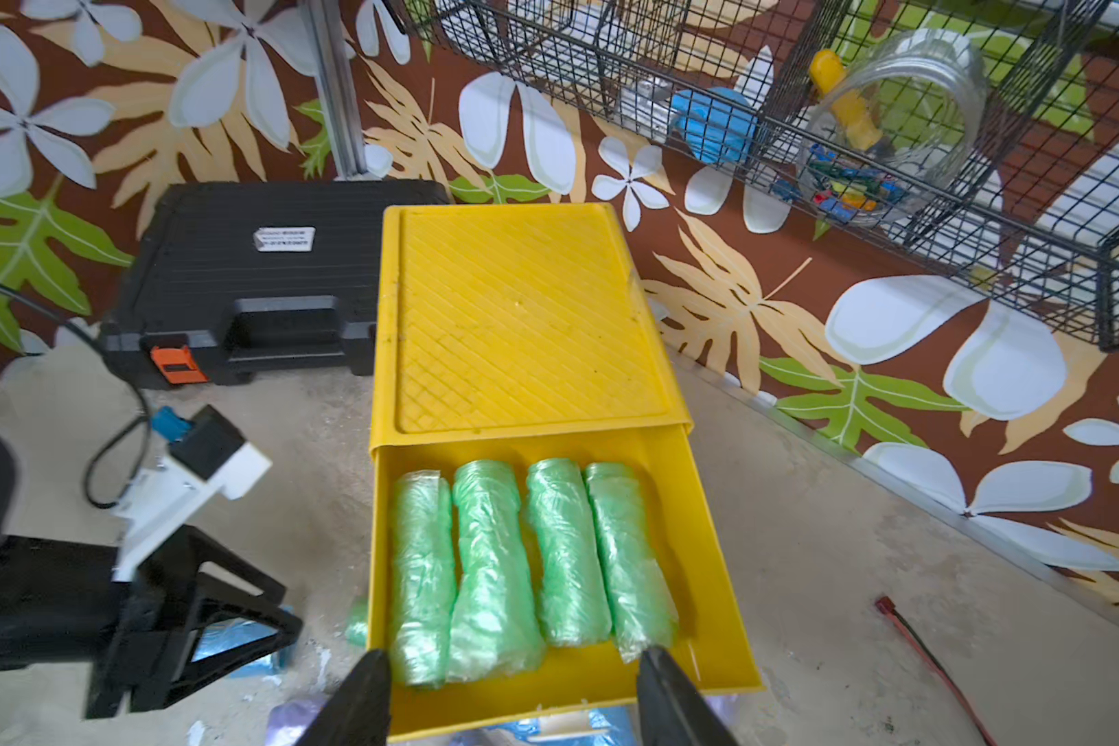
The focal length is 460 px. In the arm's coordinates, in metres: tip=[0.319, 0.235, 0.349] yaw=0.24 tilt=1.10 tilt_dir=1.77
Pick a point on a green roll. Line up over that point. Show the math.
Green roll: at (572, 598)
Going straight down, the gripper lands at: (492, 726)
Gap right in the picture: about 0.043 m
Gap up in the picture: about 0.056 m
Picture right, in the arm's axes = (cos(yaw), sin(yaw)) = (cos(0.24), sin(0.24)) = (0.971, 0.238)
Picture up, in the arm's axes = (-sin(yaw), cos(yaw)) = (-0.238, 0.971)
Move = gap right * picture right + gap up * picture up = 0.043 * (0.971, 0.238) + 0.056 * (-0.238, 0.971) = (0.028, 0.065) m
New position = tip + move = (0.319, 0.235) + (0.028, 0.065) = (0.347, 0.300) m
Distance to move = sqrt(0.028^2 + 0.065^2) = 0.071 m
Lined up to begin with (within 0.02 m)? 0.071 >= 0.02, so no
